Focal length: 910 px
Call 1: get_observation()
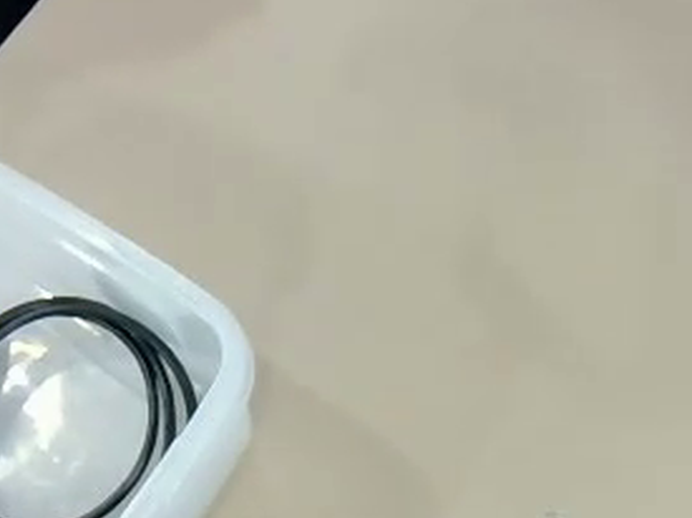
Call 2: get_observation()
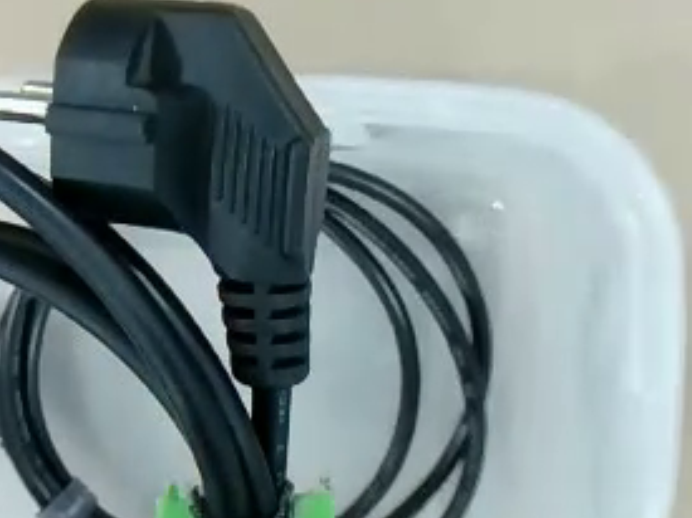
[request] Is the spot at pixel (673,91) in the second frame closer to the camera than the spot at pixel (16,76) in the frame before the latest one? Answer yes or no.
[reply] Yes.
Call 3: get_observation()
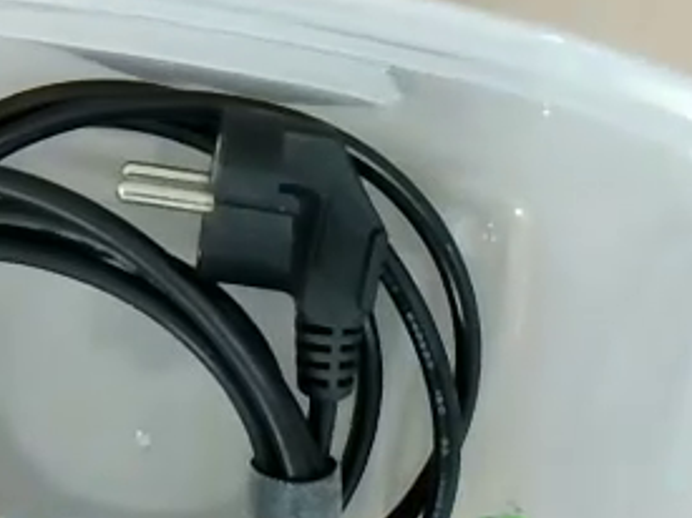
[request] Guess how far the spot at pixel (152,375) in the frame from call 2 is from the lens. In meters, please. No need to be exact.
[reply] 0.13
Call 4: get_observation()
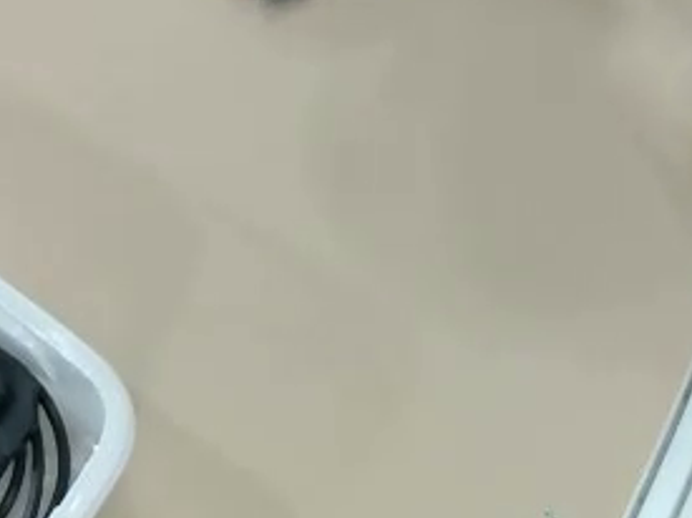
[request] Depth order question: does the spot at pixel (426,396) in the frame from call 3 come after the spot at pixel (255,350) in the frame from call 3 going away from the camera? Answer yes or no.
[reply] Yes.
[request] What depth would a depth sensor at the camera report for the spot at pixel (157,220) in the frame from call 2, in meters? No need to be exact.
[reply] 0.13
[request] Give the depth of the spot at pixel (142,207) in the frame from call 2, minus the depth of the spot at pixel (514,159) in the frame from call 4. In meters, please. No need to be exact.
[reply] -0.43
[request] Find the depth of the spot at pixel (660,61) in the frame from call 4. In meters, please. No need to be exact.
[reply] 0.60
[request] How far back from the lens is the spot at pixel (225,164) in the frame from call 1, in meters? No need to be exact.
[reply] 0.58
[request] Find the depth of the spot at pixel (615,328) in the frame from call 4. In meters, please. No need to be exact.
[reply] 0.52
